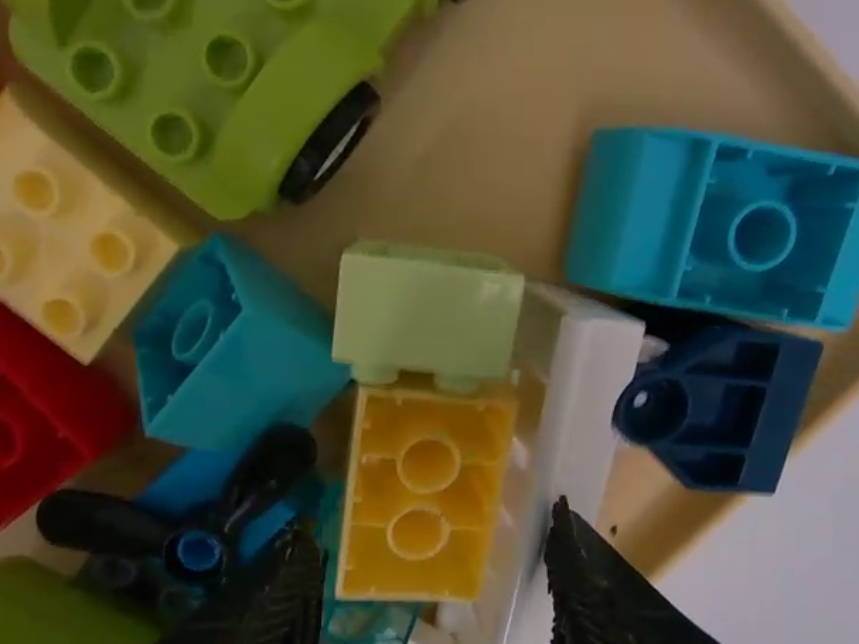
Scanning upward from the bottom edge of the image, which of the white brick seen at [595, 411] or the teal brick seen at [721, 225] do you hit last? the teal brick
Suppose a robot labels objects in order along a horizontal pass, and the red brick seen at [14, 411] gets an earlier label than the teal brick seen at [721, 225]. Did it start at the left or right? left
Would an arrow drawn from the gripper pointing toward the red brick seen at [14, 411] aim to the right or left? left
Copying the photo's arrangement of the pale green brick seen at [429, 316] and the white brick seen at [595, 411] onto a shelf, which side would the white brick seen at [595, 411] occupy, left or right? right
Does nudging the teal brick seen at [721, 225] on its left side, as the camera sees it, move it closer or farther, relative to the pale green brick seen at [429, 316]? farther
To start with the leftmost of the two items in the image, which should the arm pick up, the yellow-orange brick seen at [421, 531] or the white brick seen at [595, 411]? the yellow-orange brick
